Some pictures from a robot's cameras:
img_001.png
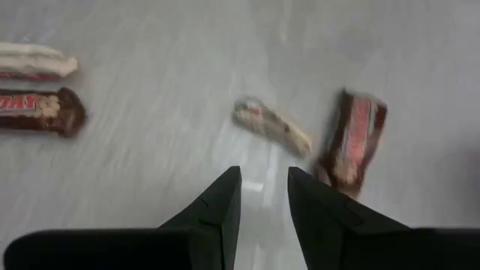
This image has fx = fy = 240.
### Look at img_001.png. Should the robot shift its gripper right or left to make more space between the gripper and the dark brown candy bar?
left

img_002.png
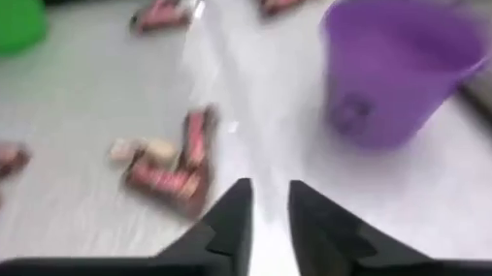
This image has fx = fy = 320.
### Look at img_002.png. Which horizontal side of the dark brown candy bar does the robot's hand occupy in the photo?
right

